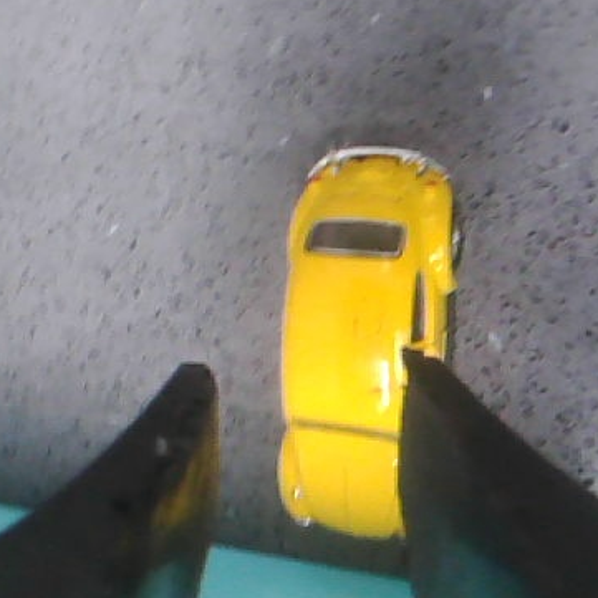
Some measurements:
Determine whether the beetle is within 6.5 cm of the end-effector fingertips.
no
